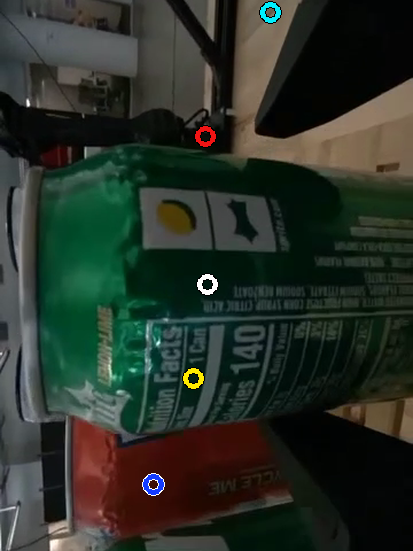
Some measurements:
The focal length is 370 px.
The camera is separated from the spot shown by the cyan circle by 0.602 meters.
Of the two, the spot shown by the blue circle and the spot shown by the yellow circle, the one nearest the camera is the spot shown by the yellow circle.
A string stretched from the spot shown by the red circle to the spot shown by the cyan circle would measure 0.235 meters.
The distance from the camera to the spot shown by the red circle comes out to 0.766 meters.
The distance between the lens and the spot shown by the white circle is 0.067 meters.
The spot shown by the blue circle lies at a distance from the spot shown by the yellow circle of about 0.109 meters.
